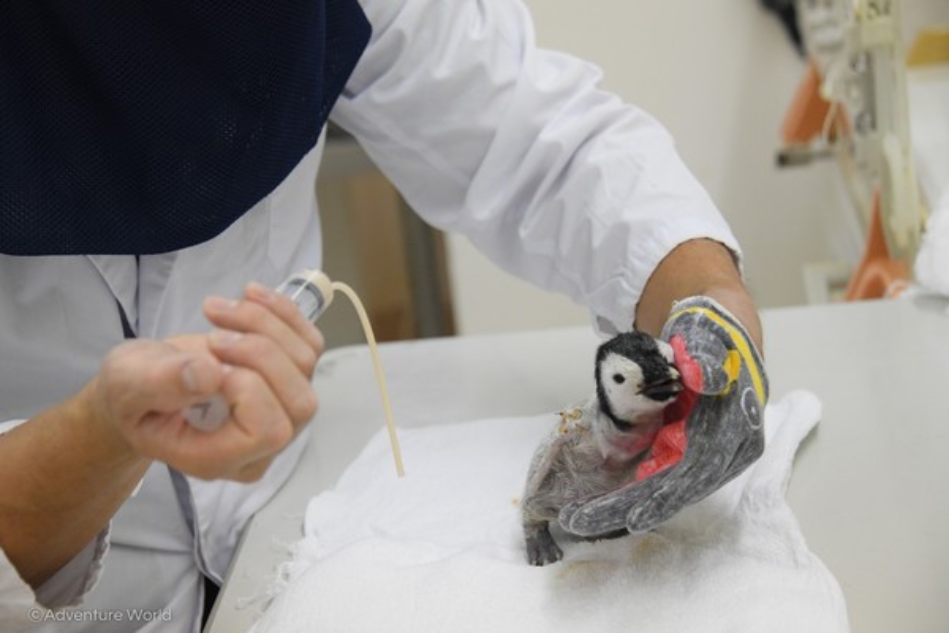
camera range to the penguin chick (cm) = 100.3
